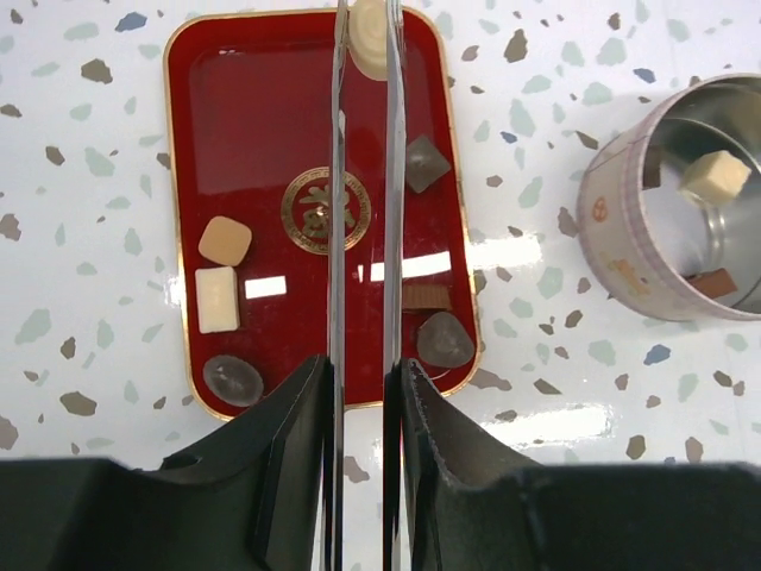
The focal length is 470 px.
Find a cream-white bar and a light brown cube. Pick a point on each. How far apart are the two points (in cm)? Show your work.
Cream-white bar: pixel (215, 284), depth ≈ 26.1 cm
Light brown cube: pixel (226, 240), depth ≈ 27.0 cm
Offset across the image ≈ 2.6 cm
Depth offset = 27.0 - 26.1 = 0.9 cm
Total distance = √(offset across the image² + depth offset²) = √(2.6² + 0.9²) = 2.8 cm
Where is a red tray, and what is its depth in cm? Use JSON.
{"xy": [246, 76], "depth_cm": 29.1}
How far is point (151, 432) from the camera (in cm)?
27.1
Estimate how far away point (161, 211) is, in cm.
28.2
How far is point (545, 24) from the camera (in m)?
0.312
